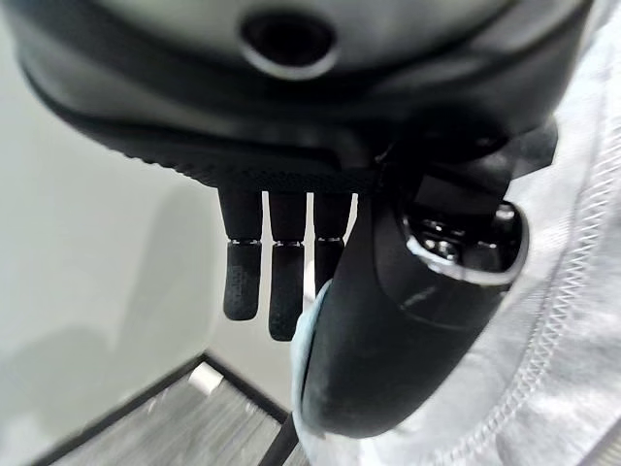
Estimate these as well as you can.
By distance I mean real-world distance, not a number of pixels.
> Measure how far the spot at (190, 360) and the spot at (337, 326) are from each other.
76.7 centimetres
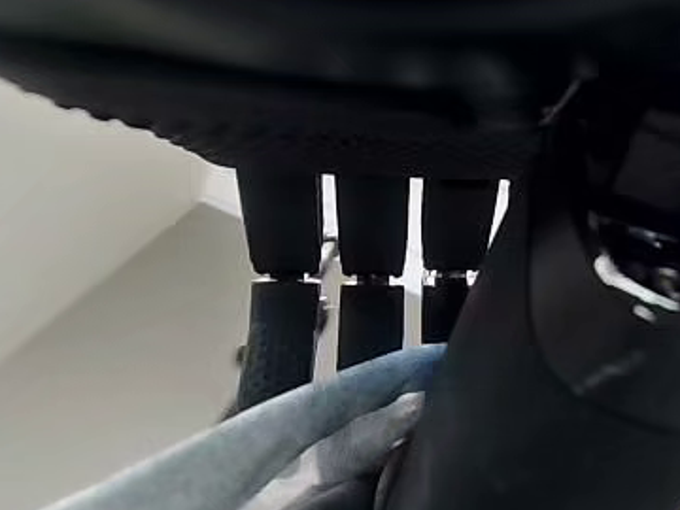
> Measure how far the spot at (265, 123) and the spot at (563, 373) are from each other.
4.9 centimetres
